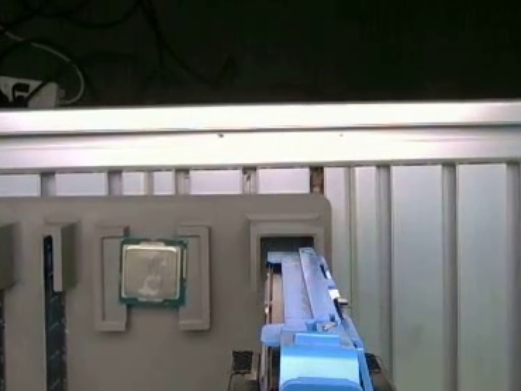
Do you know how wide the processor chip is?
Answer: ~36 millimetres
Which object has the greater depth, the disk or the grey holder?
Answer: the grey holder
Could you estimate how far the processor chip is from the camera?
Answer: ~311 millimetres
